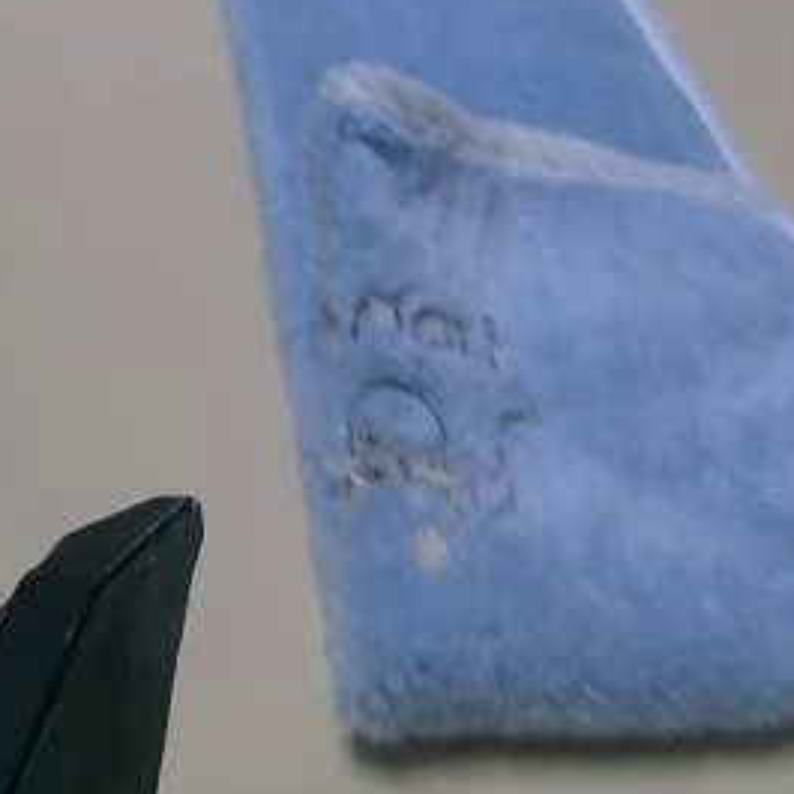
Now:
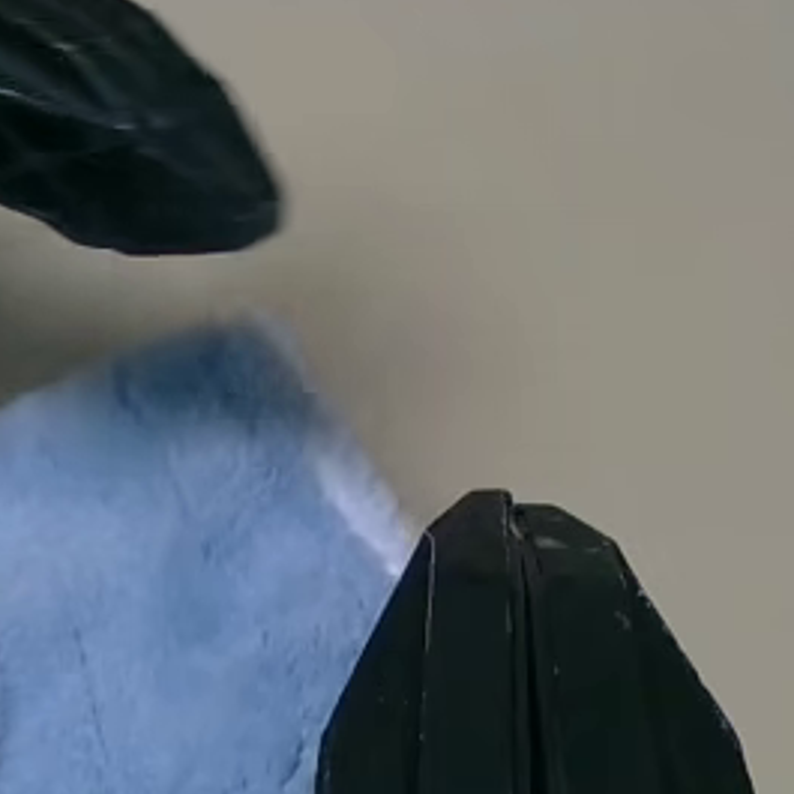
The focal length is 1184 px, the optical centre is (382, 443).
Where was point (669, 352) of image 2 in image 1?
out of view
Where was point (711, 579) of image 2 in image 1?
[765, 61]
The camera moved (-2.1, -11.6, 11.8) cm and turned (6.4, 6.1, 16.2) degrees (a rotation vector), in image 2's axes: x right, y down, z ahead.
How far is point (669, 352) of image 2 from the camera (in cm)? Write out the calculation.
In image 1: out of view, so can't triangulate
Depth by eye ~ 28.3 cm
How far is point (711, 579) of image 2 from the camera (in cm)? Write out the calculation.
In image 1: (765, 61)
Lens distortion: small
Without the rotation = (765, 61) rotated by (-6.4, -6.1, -16.2) degrees = (526, 139)
Disparity in y = 139 - 579 = -440 px
Pixels from centre = 139 - 443 = -304 px
Depth = (focal length * move down - pixels from centre * move ahead) / disparity = (1184 * (-11.6) - (-304) * 11.8) / (-440) = (-13734.4 - (-3587.2)) / (-440) = -10147.2 / (-440) = 23.1 cm
